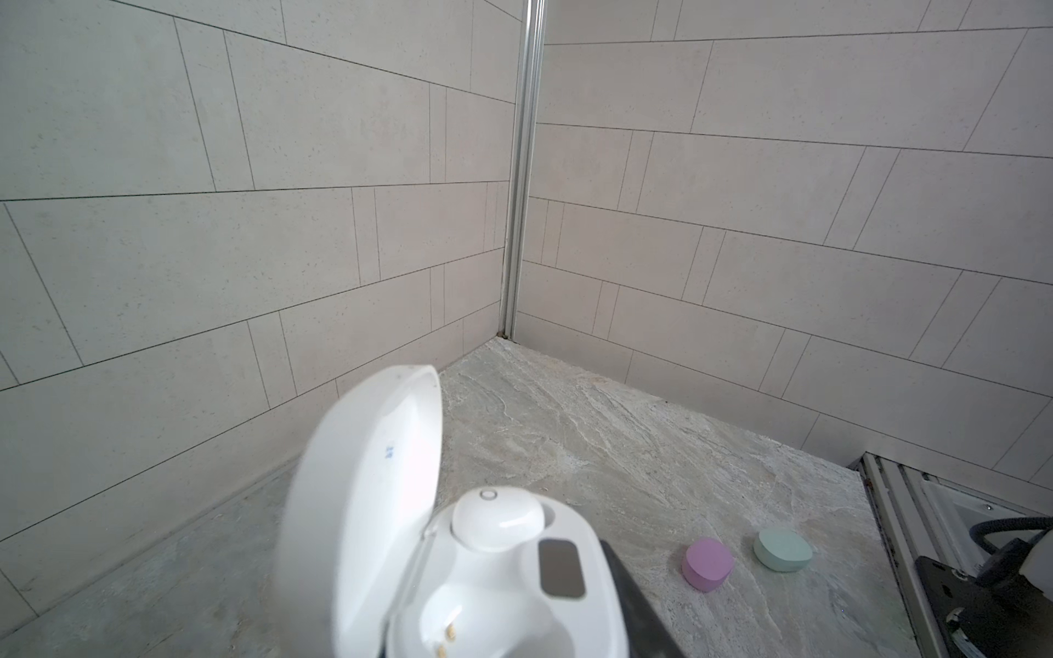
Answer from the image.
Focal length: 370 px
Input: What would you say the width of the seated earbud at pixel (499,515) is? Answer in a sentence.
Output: For the seated earbud at pixel (499,515), the width is 0.021 m.
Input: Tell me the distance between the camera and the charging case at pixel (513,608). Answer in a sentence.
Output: From the viewpoint of this photo, the charging case at pixel (513,608) is 0.066 m away.
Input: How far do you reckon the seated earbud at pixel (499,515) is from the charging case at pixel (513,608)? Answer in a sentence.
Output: The direct distance between the seated earbud at pixel (499,515) and the charging case at pixel (513,608) works out to 0.019 m.
